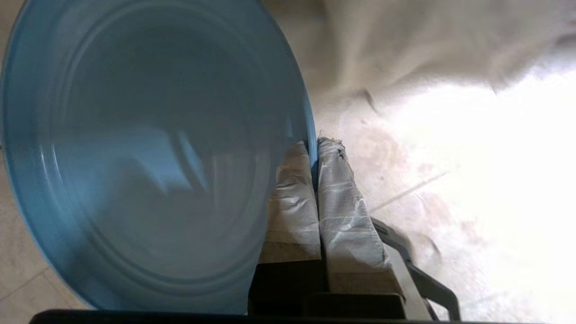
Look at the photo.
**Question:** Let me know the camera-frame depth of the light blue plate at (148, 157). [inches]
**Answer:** approximately 6.7 inches

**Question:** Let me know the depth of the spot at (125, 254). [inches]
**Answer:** approximately 7.0 inches

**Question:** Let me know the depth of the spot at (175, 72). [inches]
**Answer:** approximately 6.1 inches

